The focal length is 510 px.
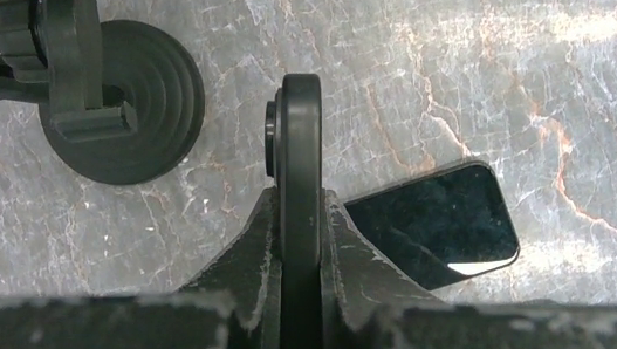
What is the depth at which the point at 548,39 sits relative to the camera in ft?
1.078

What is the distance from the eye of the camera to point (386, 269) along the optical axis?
8.9cm

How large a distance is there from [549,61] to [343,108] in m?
0.140

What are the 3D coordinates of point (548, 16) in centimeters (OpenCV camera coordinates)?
(16.0, -10.5, 32.8)

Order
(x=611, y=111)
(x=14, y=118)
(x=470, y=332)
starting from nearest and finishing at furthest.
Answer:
1. (x=470, y=332)
2. (x=611, y=111)
3. (x=14, y=118)

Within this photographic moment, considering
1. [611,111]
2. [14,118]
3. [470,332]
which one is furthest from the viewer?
[14,118]

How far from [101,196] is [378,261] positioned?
0.306 meters

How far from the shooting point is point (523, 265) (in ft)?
1.109

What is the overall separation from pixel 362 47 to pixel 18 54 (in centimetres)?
22.4

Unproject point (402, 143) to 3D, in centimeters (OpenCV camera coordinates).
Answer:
(6.3, -2.1, 33.9)

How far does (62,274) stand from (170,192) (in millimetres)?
97

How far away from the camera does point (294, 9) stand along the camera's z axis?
340mm

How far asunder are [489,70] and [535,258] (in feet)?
0.419

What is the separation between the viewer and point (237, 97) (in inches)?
13.61

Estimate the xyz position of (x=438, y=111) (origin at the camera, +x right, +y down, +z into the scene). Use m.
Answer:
(0.087, -0.042, 0.336)

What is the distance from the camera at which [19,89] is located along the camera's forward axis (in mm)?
212

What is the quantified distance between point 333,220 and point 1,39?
125mm

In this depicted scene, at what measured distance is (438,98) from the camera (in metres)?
0.336

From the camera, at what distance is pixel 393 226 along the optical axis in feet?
1.100

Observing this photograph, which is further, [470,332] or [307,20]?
[307,20]

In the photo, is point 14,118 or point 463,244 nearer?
point 463,244

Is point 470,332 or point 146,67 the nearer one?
point 470,332

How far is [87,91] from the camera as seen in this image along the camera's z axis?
0.163m
